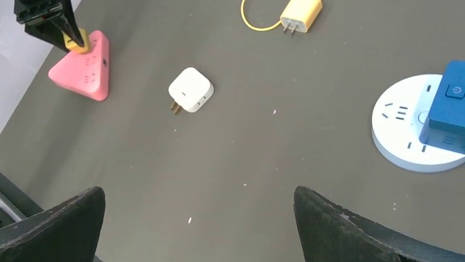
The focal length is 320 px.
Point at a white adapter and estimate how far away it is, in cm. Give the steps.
Location: (191, 89)
Edges: (174, 107), (204, 76)
Apparent size = √((204 - 174)² + (107 - 76)²) = 43 px
True size ≈ 6.9 cm
Distance from the camera = focal length × true size / apparent size = 320 × 6.9 / 43 = 51.3 cm
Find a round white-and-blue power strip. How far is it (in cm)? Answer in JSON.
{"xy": [408, 135], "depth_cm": 32.0}
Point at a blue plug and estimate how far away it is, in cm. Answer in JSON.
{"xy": [450, 107], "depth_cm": 26.0}
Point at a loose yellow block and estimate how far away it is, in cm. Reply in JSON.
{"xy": [85, 47], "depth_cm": 57.9}
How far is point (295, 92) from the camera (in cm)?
42.6
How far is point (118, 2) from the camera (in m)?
0.685
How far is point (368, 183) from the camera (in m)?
0.349
